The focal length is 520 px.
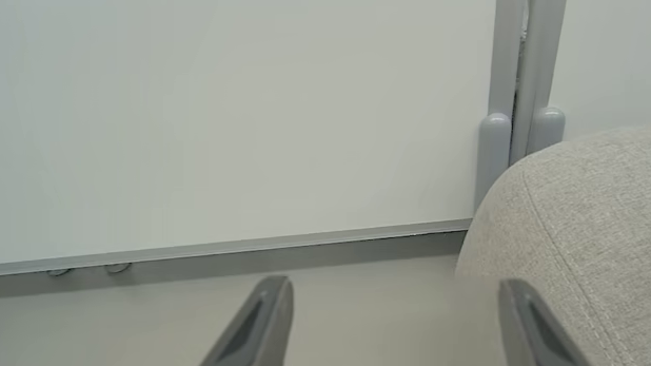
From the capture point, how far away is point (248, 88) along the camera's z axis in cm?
62.1

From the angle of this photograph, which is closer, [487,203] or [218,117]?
[487,203]

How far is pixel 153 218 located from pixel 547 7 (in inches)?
21.72

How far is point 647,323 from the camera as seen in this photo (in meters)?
0.22

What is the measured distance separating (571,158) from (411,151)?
0.32m

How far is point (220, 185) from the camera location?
689 millimetres

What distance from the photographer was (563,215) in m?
0.31

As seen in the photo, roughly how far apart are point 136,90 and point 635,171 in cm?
52.2

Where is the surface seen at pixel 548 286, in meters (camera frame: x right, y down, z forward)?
(0.128, 0.059, 0.281)

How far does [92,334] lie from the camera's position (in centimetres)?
72.4

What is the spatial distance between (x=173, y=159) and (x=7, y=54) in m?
0.20

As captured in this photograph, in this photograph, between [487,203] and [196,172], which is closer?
[487,203]

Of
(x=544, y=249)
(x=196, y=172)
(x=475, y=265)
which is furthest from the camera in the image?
(x=196, y=172)

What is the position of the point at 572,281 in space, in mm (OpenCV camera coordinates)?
(136, 53, 270)

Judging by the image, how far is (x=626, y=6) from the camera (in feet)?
1.88

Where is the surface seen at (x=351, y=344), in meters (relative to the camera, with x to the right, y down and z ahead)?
(0.033, 0.208, 0.649)

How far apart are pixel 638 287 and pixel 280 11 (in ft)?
1.50

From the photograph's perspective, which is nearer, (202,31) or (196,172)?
(202,31)

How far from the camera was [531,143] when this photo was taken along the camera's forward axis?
651 millimetres

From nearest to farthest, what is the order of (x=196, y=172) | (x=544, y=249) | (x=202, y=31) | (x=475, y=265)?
(x=544, y=249), (x=475, y=265), (x=202, y=31), (x=196, y=172)

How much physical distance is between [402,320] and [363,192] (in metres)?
0.18

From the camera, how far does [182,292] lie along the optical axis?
774 mm

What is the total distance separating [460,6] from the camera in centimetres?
57.5
